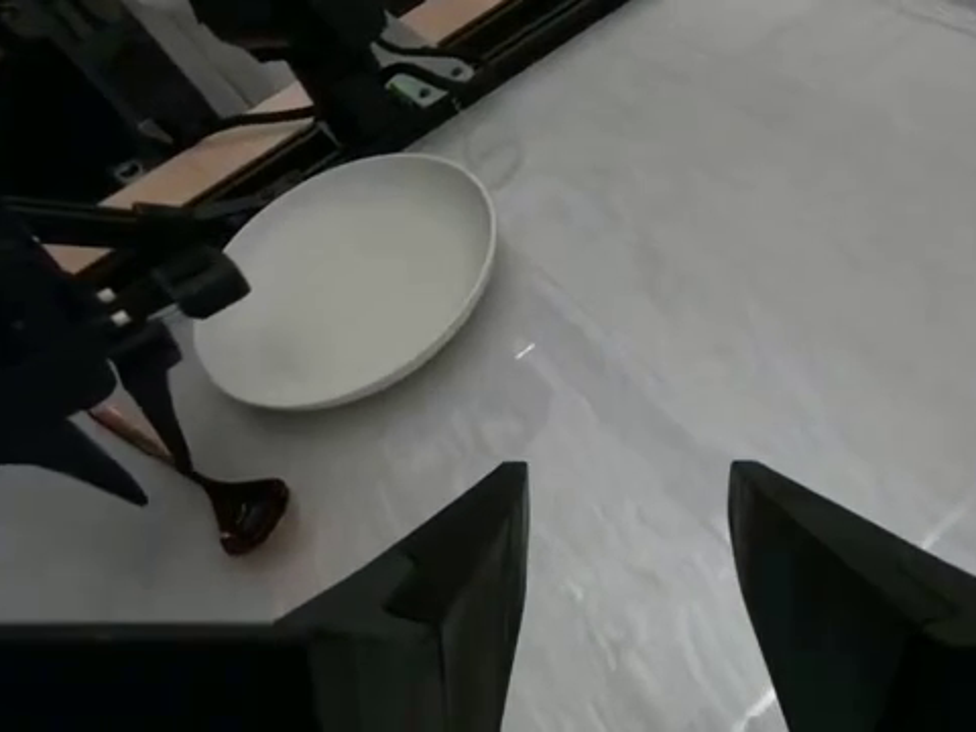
How far across, left or right, is the plate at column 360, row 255 from the jaws? left: 14.7 cm
What distance separates the plate from the camera? 42.3 cm
